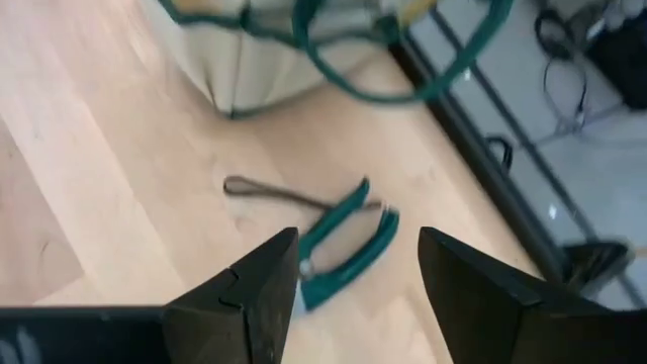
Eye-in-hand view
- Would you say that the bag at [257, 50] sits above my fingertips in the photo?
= yes
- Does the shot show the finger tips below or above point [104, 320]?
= above
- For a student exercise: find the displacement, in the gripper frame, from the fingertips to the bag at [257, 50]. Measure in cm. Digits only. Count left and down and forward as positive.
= (4.9, -6.2, 10.2)
